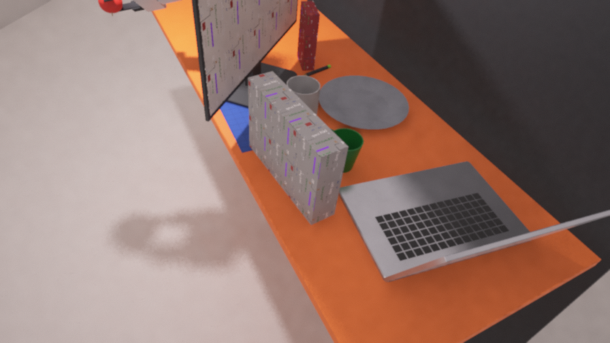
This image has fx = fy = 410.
Check if the plate at <363, 102> is closer to camera than the box at <295, 146>. Write 1 for yes and 0 for no.

0

Check if the monitor at <237, 45> is closer to camera than the surface at <365, 232>. Write 1 for yes and 0 for no.

0

Check if the surface at <241, 104> is closer to camera than the surface at <237, 19>. Write 1 for yes and 0 for no.

0

Check if the surface at <39, 227> is closer to camera than the laptop at <436, 219>. Write 1 for yes and 0 for no.

0

Check if the surface at <418, 184> is closer to camera than the surface at <297, 85>. Write 1 for yes and 0 for no.

1

Depth reading at the surface at <351, 110> in inches?

44.7 inches

Between the laptop at <436, 219> and the surface at <365, 232>, what's the distance in inches?

6.4 inches

